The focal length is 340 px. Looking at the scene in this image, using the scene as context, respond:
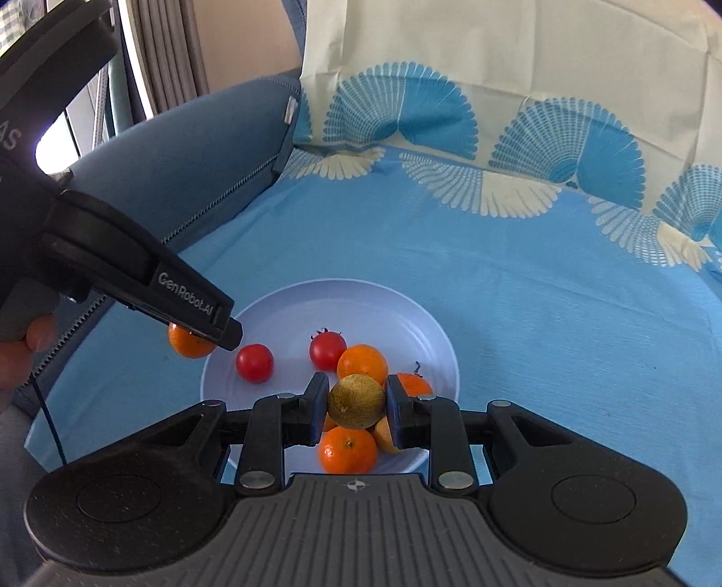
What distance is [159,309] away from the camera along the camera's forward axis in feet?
0.338

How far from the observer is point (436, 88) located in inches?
17.10

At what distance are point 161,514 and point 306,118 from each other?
0.606 m

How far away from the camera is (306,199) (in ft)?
1.507

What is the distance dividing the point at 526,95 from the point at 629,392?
1.382 ft

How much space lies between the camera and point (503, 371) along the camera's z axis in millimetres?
259

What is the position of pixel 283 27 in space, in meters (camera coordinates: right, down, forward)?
(-0.181, -0.672, 0.609)

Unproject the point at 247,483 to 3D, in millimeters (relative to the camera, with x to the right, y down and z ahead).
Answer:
(-21, 35, 56)

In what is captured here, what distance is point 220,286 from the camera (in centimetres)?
34.2

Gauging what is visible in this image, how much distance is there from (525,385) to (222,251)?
351 millimetres

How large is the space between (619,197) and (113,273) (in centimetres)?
60.6

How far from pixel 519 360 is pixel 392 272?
0.512ft

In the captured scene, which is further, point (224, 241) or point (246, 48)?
point (246, 48)

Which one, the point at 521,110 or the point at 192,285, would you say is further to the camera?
the point at 521,110

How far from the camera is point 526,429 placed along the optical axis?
0.252 ft

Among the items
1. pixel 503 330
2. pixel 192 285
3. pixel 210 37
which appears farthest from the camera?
pixel 210 37

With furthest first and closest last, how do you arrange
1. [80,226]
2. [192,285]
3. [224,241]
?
[224,241]
[192,285]
[80,226]

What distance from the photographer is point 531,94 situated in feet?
1.255

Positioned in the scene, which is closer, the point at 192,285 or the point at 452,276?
the point at 192,285

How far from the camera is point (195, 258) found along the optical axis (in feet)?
1.212

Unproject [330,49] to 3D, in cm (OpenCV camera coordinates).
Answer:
(-4.6, -42.2, 44.8)

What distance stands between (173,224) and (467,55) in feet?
1.574

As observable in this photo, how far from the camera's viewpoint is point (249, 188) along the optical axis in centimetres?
48.4
